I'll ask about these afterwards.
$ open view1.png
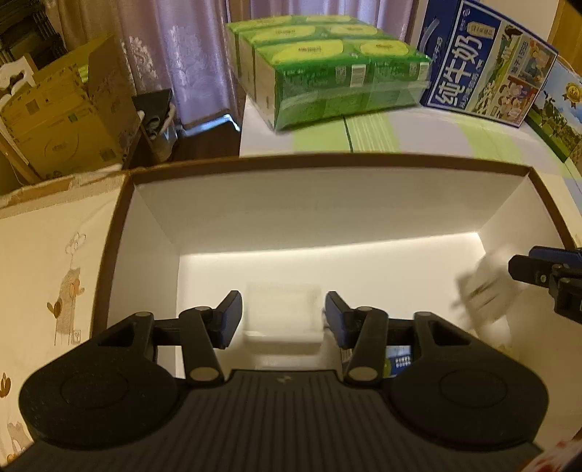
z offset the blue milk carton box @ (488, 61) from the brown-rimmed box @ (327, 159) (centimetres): 12.7
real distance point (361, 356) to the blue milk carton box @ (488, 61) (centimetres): 50.6
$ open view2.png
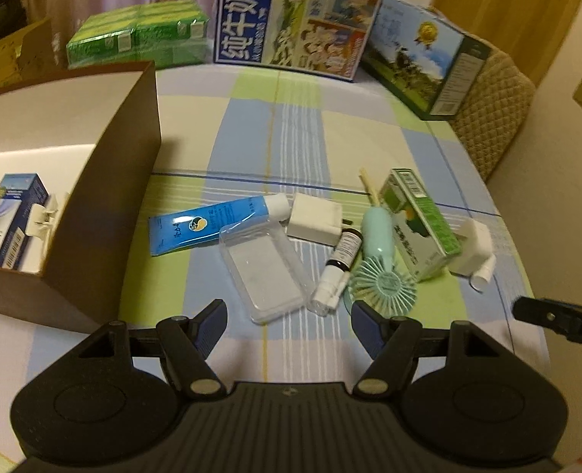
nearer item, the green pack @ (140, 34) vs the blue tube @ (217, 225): blue tube
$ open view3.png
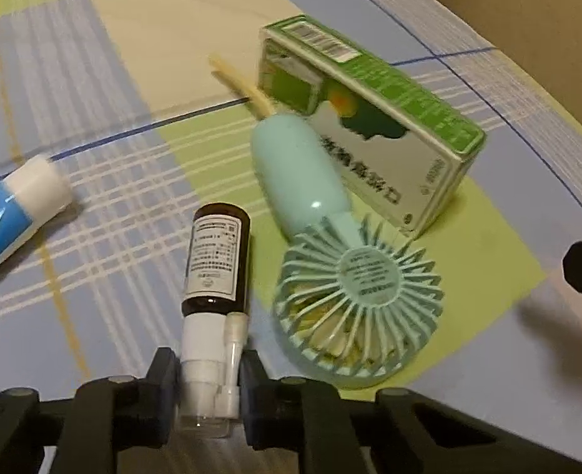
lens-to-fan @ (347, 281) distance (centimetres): 16.3
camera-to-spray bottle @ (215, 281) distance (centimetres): 16.0
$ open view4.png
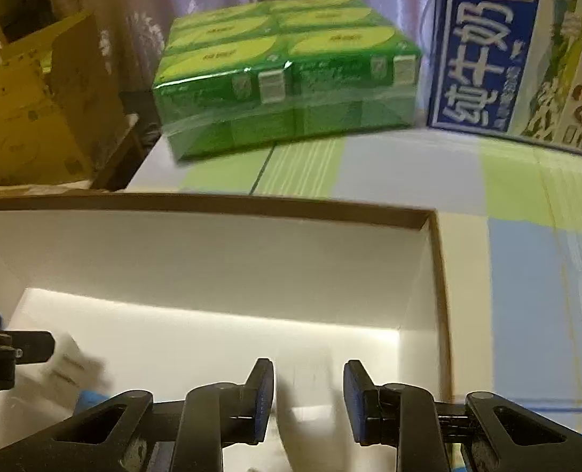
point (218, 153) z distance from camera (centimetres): 41.7
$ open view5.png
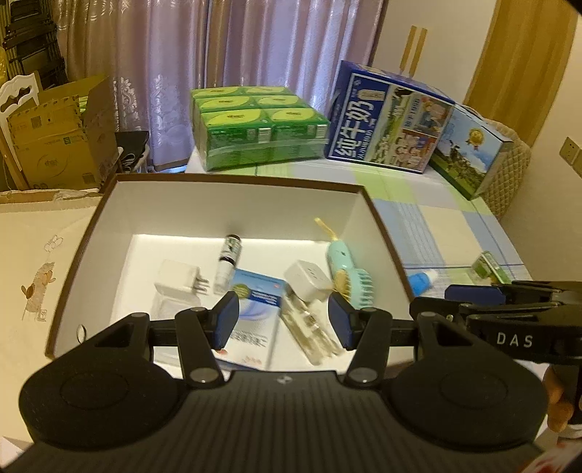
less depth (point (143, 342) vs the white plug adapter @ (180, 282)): point (143, 342)
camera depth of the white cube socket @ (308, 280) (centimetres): 31.8
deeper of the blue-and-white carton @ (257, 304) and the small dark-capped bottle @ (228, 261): small dark-capped bottle
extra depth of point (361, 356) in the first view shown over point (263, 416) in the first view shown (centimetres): 2.0
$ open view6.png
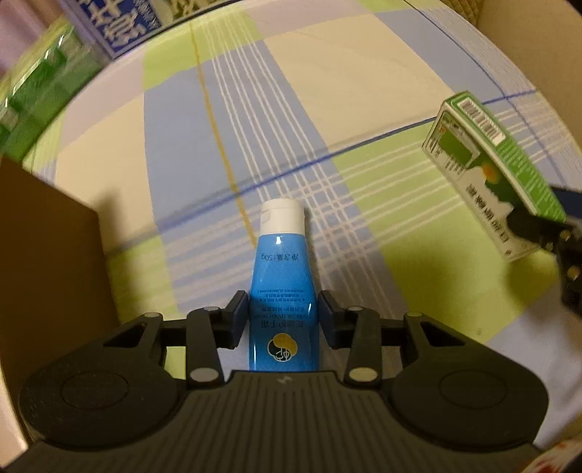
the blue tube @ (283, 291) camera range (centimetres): 14.3
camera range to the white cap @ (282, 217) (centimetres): 16.0
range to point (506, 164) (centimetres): 11.7
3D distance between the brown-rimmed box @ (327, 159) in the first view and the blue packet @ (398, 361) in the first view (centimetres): 14.6
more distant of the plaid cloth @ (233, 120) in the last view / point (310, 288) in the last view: plaid cloth @ (233, 120) in the last view
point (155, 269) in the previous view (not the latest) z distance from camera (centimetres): 34.9
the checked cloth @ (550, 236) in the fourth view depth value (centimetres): 30.8
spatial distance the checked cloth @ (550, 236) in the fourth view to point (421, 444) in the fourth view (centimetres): 32.5
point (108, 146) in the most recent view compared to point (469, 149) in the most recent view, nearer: point (469, 149) in the most recent view
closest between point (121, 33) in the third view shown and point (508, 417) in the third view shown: point (508, 417) in the third view shown
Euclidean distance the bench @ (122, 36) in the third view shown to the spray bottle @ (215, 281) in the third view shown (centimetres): 20.8
